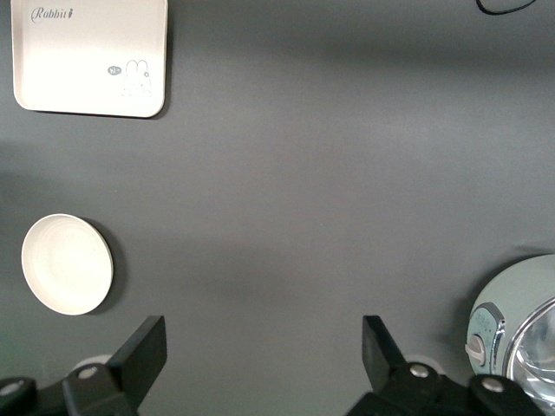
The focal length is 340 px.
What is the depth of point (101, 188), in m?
0.63
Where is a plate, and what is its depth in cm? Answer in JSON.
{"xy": [66, 259], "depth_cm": 66.2}
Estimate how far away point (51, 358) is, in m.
0.71
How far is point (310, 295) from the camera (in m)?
0.58
